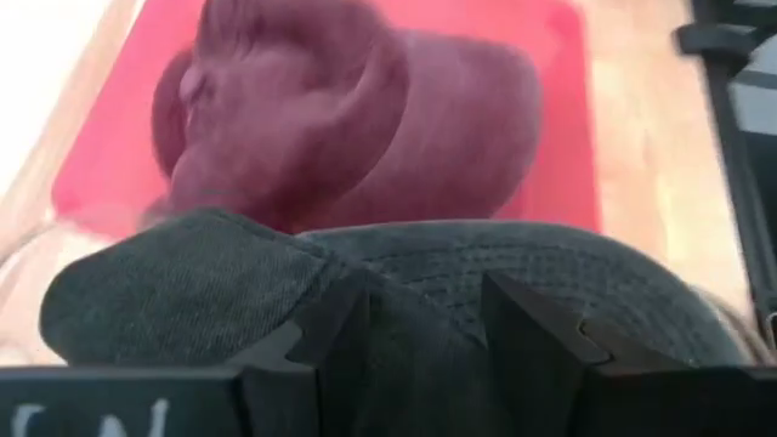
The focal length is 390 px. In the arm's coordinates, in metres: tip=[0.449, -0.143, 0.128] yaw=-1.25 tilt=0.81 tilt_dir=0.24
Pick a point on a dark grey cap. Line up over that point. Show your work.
Dark grey cap: pixel (401, 279)
Where the gripper would land: (428, 290)
Gap right in the image: about -0.008 m
Gap up in the image: about 0.001 m
Image right, in the arm's axes = (cos(yaw), sin(yaw)) = (cos(-1.25), sin(-1.25)) = (0.315, -0.949)
Image up, in the arm's axes = (-sin(yaw), cos(yaw)) = (0.949, 0.315)
Move = gap right * image right + gap up * image up = -0.008 * (0.315, -0.949) + 0.001 * (0.949, 0.315) = (-0.002, 0.008) m
New position = tip + move = (0.449, -0.143) + (-0.002, 0.008) = (0.447, -0.135) m
Distance to move = sqrt((-0.002)^2 + 0.008^2) = 0.008 m
Already lined up (within 0.02 m)? 0.008 < 0.02, so yes
